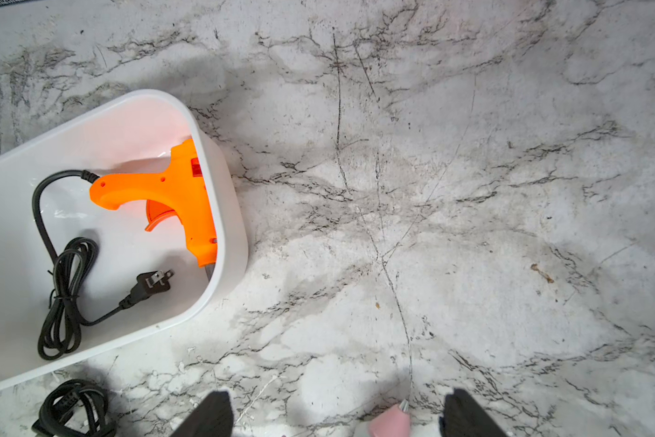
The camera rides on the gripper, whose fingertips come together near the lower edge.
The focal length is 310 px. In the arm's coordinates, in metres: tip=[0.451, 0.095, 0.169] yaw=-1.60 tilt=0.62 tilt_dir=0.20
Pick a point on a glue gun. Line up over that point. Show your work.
Glue gun: at (176, 193)
Going straight down, the gripper lands at: (370, 332)
Gap right in the image ≈ -0.158 m
Gap up in the image ≈ 0.102 m
Image right, in the arm's axes = (cos(yaw), sin(yaw)) = (cos(-1.60), sin(-1.60)) = (-0.029, -1.000)
Image up, in the arm's axes = (-sin(yaw), cos(yaw)) = (1.000, -0.029)
Move = gap right · image right + gap up · image up = -0.158 · (-0.029, -1.000) + 0.102 · (1.000, -0.029) = (0.107, 0.155) m
Goal = tip + move = (0.451, 0.095) + (0.107, 0.155) = (0.558, 0.250) m
Distance to move = √(0.107² + 0.155²) = 0.188 m
Lined up to begin with (within 0.02 m)? 0.188 ≥ 0.02, so no
